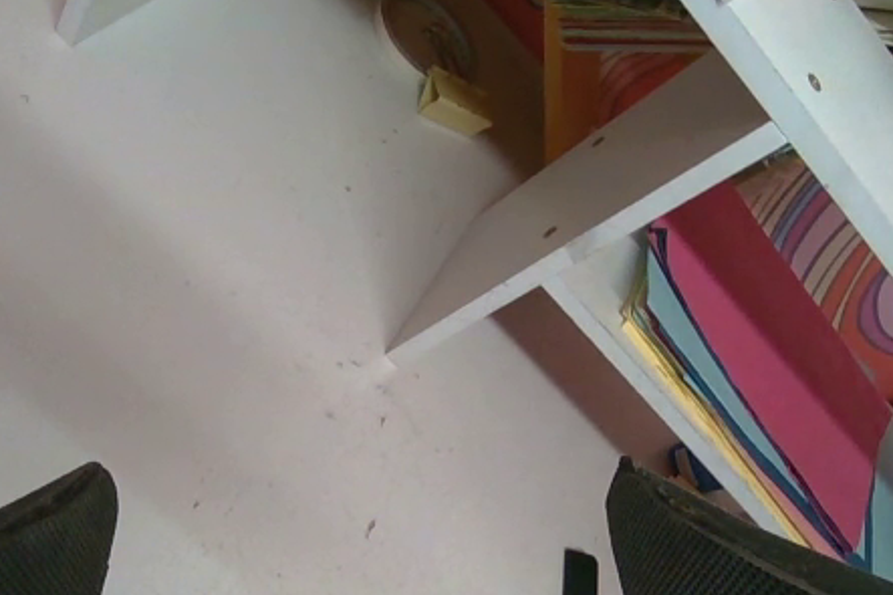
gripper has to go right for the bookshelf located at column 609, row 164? yes
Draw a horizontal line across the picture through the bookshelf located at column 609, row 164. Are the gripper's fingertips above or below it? The gripper's fingertips appear below the bookshelf located at column 609, row 164 in the picture.
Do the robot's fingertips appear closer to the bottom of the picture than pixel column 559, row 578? No.
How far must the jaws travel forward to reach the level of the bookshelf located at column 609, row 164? Estimated 0.258 m.
